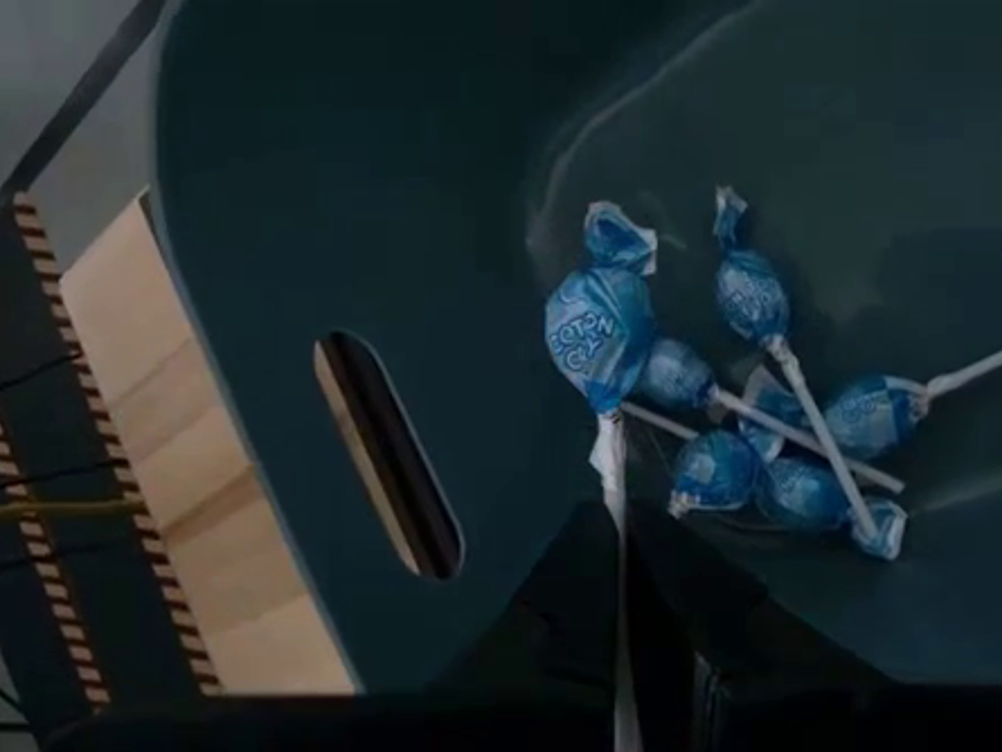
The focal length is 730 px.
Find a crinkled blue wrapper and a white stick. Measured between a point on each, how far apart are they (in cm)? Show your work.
Crinkled blue wrapper: pixel (874, 415), depth ≈ 18.1 cm
White stick: pixel (949, 381), depth ≈ 18.0 cm
Offset in the image plane ≈ 2.0 cm
Depth offset = 18.1 - 18.0 = 0.1 cm
Distance = √(offset in the image plane² + depth offset²) = √(2.0² + 0.1²) = 2.0 cm
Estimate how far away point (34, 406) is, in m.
1.99
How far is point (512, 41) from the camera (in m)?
0.18
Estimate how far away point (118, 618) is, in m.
1.95
